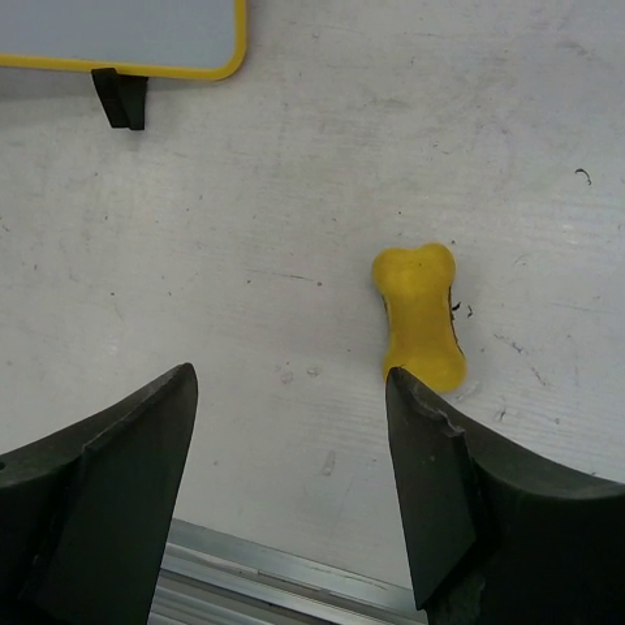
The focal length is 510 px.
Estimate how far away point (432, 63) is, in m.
0.259
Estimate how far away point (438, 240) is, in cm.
26.3
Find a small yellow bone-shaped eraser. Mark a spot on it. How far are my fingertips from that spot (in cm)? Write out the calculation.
Where the fingertips would meet: pixel (289, 377), depth ~ 14.9 cm
Small yellow bone-shaped eraser: pixel (419, 319), depth ~ 25.0 cm
Forward = object depth - fingertip depth = 25.0 - 14.9 = 10.1 cm
Right of the fingertips ~ 5.9 cm
Down from the fingertips ~ -1.7 cm
Straight-line distance = sqrt(forward**2 + right**2 + down**2) = sqrt(10.1**2 + 5.9**2 + (-1.7)**2) = 11.8 cm
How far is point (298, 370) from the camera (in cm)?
28.5
